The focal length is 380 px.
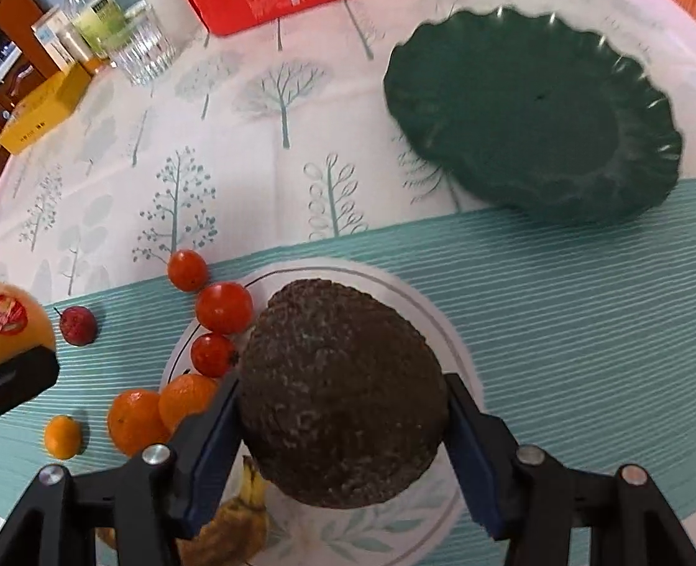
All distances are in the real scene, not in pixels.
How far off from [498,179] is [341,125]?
13.1 cm

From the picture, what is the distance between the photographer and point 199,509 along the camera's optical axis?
0.06m

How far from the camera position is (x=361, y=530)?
17.6cm

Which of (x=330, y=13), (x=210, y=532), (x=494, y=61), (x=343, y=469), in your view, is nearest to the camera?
(x=343, y=469)

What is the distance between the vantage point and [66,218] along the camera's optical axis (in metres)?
0.32

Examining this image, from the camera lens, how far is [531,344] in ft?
0.64

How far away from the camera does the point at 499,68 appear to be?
262 mm

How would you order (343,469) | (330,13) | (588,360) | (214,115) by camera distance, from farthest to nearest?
(330,13) → (214,115) → (588,360) → (343,469)

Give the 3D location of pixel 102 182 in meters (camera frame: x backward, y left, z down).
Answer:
(-0.327, 0.257, -0.105)

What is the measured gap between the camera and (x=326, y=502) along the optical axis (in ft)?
0.30

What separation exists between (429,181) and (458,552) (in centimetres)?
22.9

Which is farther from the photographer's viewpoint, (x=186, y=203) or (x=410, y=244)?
(x=186, y=203)

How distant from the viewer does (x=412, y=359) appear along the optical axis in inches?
3.77

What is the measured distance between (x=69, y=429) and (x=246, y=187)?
0.767 ft

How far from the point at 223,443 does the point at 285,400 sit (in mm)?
20

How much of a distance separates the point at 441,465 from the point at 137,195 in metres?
0.32

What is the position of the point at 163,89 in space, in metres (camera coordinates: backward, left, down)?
(-0.366, 0.216, -0.227)

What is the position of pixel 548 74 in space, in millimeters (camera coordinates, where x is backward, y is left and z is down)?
(-251, -169, -173)

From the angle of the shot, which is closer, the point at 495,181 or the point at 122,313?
the point at 495,181

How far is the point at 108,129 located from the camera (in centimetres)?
36.6

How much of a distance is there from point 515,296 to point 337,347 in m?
0.15

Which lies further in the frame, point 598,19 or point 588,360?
point 598,19

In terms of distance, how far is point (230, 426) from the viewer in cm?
9.2
